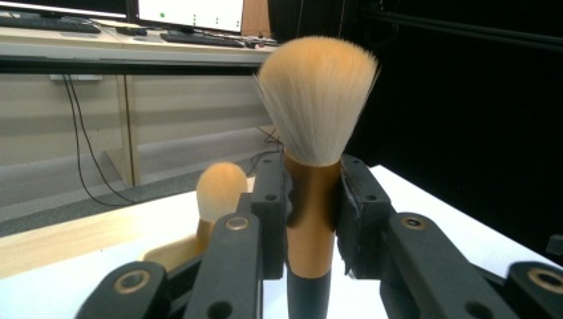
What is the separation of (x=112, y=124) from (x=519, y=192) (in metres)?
1.684

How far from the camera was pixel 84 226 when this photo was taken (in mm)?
413

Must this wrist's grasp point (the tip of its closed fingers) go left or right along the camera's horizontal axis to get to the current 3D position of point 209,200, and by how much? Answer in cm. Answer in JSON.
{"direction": "left", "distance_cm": 7.1}

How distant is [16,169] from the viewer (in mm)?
1159

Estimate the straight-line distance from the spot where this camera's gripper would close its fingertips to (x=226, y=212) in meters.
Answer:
0.149

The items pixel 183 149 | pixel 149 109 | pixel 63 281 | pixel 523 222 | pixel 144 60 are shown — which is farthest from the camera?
pixel 183 149

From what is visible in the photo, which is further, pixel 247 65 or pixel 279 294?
pixel 247 65

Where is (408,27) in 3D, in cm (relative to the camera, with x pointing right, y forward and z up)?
(55.5, 125.9, 58.2)

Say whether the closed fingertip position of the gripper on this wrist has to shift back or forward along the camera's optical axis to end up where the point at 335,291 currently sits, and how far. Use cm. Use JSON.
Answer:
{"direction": "forward", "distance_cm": 25.0}

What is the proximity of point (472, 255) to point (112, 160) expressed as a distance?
150.4 centimetres

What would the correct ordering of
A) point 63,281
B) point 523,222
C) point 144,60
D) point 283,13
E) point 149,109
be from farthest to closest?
point 283,13 → point 149,109 → point 523,222 → point 144,60 → point 63,281

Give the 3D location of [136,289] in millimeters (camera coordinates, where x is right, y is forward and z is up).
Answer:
(-27, 54, -24)

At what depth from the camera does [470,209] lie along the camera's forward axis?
3.824 ft

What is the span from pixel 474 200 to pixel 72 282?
1303 millimetres

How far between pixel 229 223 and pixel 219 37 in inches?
72.30

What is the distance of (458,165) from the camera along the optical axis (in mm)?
1164

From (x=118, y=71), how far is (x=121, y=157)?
67.0cm

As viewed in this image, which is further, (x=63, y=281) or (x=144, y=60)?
(x=144, y=60)

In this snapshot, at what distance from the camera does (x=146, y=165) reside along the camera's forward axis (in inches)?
63.54

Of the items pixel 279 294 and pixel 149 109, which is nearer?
pixel 279 294

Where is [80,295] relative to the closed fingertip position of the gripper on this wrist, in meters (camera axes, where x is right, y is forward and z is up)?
(-0.225, 0.191, -0.138)

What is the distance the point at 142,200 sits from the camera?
4.810 feet

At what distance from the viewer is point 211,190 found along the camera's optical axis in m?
0.241

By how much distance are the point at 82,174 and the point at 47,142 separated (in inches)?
8.56

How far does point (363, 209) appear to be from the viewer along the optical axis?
0.075 m

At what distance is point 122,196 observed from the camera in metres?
1.457

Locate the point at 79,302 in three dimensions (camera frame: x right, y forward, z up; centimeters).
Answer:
(-21.2, 29.9, -14.9)
